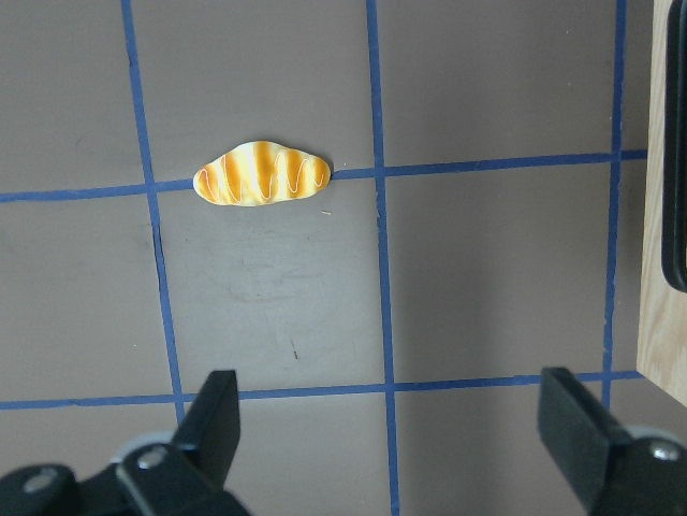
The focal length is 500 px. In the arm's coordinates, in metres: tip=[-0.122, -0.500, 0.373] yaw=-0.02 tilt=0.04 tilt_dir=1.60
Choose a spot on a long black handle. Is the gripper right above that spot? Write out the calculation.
Long black handle: at (671, 271)
Where the gripper would land: (372, 233)
Error right in the picture ≈ 0.222 m
Error up in the picture ≈ -0.014 m
Picture right, in the arm's axes = (cos(yaw), sin(yaw)) = (cos(-0.02), sin(-0.02)) = (1.000, -0.020)
Picture up, in the arm's axes = (-sin(yaw), cos(yaw)) = (0.020, 1.000)
Move = error right × picture right + error up × picture up = 0.222 × (1.000, -0.020) + (-0.014) × (0.020, 1.000) = (0.222, -0.018) m
Target = tip + move = (-0.122, -0.500) + (0.222, -0.018) = (0.100, -0.518) m
Length of the move = √(0.222² + (-0.018)²) = 0.223 m
Lined up (within 0.02 m)? 0.223 ≥ 0.02, so no
